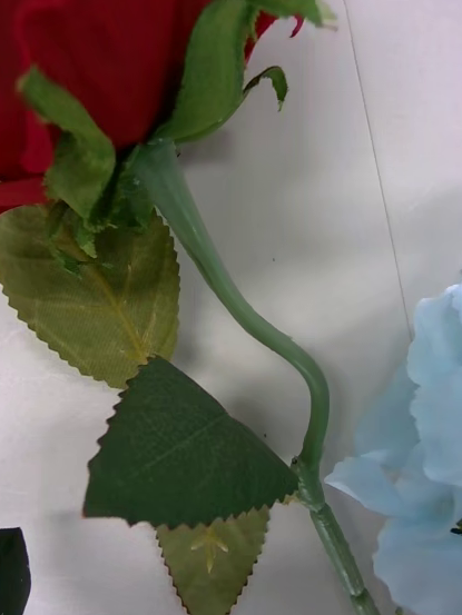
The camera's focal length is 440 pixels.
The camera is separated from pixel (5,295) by 107 millimeters.
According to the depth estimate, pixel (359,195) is 115 millimeters from the camera.
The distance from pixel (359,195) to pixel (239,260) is 35 millimeters.
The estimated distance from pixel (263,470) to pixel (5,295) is 77 millimeters.
